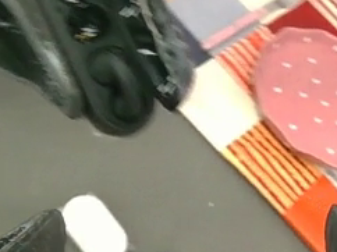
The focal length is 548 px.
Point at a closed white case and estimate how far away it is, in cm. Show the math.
Location: (97, 230)
Edges: (76, 244), (113, 216)
Span in pixels = sqrt((113 - 76)^2 + (244 - 216)^2) = 46 px
True span ≈ 4.1 cm
Depth = focal length * true span / span in pixels = 548 * 4.1 / 46 = 48.8 cm
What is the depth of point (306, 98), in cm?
65.5
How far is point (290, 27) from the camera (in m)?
0.714
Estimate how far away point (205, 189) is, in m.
0.558
